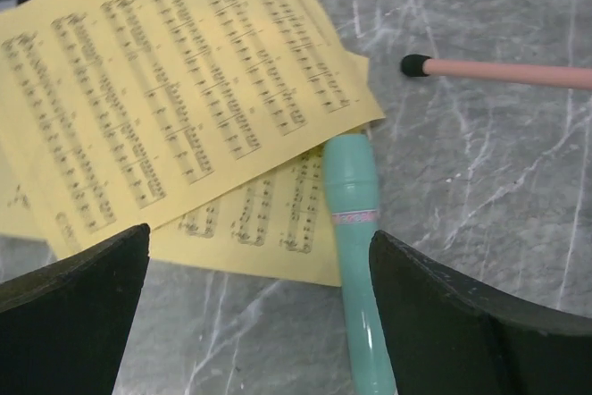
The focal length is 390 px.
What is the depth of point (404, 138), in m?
0.349
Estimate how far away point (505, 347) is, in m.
0.062
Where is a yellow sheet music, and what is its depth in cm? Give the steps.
Position in the image: (142, 119)
Opposite edges: (3, 150), (302, 7)
Apparent size = sqrt((302 - 3)**2 + (150 - 7)**2) = 331 px
Real size ~ 27.2 cm
Depth = focal length * real size / apparent size = 390 * 27.2 / 331 = 32.0 cm
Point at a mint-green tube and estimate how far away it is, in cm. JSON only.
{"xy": [349, 172], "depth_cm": 29.6}
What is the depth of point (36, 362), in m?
0.079
